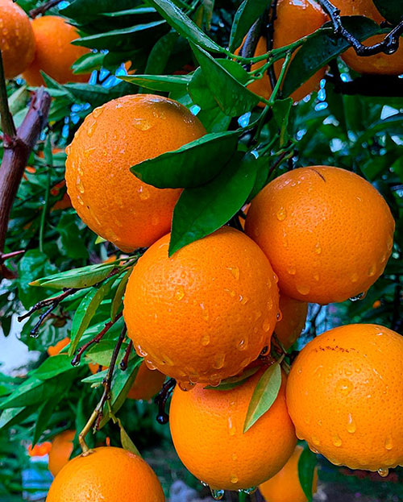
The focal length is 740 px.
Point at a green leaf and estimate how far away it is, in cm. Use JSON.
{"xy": [189, 162], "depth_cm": 34.7}
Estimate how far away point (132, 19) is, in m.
0.51
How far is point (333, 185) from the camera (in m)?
0.39
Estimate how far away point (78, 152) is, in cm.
37.3
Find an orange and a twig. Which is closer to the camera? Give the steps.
Orange: at (202, 307), depth ≈ 34.6 cm
Twig: at (94, 340), depth ≈ 41.6 cm
Compare the depths: 34.6 < 41.6
Answer: orange
